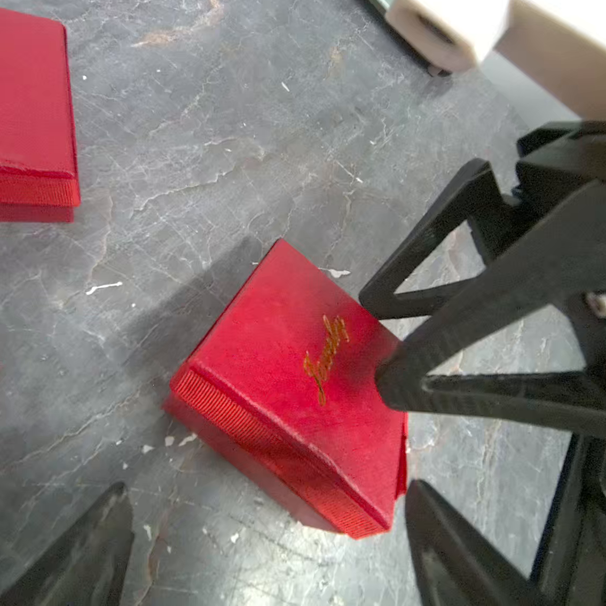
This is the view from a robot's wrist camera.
in-plane offset from the gripper's centerline to the box at pixel 286,387 = 0.7cm to the right, then 0.2cm up
forward distance from the jaw tips along the gripper's pointing direction to the box at pixel 286,387 = 3.6cm
